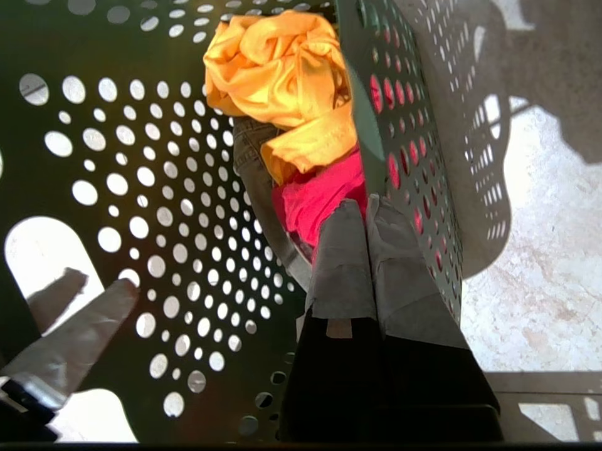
[INFO] depth at the spot at (508, 340): 44.8 centimeters
[INFO] front-most of the spot at (438, 24), the spot at (589, 29): the spot at (589, 29)
[INFO] the spot at (46, 267) camera range: 87.4 centimeters
